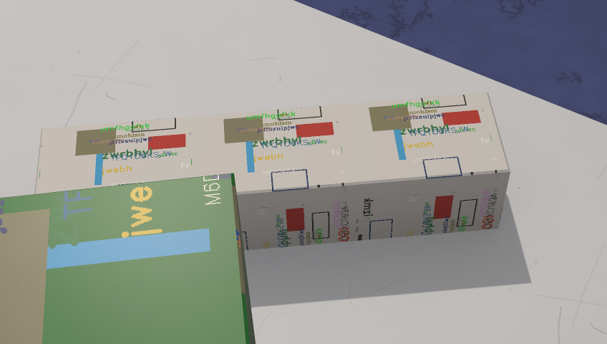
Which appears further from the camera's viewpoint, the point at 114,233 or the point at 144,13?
the point at 144,13

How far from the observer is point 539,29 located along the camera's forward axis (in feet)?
6.160

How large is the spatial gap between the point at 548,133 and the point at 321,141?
0.397 feet

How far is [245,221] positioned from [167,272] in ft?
0.613

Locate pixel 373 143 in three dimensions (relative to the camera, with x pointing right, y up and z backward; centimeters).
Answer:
(2.9, 1.2, -41.9)

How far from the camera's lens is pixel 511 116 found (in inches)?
18.96

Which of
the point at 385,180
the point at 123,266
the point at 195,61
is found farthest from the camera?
the point at 195,61

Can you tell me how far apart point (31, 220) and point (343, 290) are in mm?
201

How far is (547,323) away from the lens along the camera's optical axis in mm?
409

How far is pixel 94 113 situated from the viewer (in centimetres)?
49.0

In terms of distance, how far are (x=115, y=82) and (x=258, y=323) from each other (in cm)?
16.0

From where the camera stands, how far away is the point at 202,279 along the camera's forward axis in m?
0.231

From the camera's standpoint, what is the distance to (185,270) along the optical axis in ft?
0.763

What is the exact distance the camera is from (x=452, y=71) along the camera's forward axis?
0.502m

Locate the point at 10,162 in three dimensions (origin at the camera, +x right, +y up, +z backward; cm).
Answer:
(-13.8, 0.5, -47.2)

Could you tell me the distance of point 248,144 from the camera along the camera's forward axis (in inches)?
16.56

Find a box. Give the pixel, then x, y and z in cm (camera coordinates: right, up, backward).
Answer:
[310, 166], at (0.3, 0.2, -41.2)

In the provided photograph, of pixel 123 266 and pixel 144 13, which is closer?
pixel 123 266
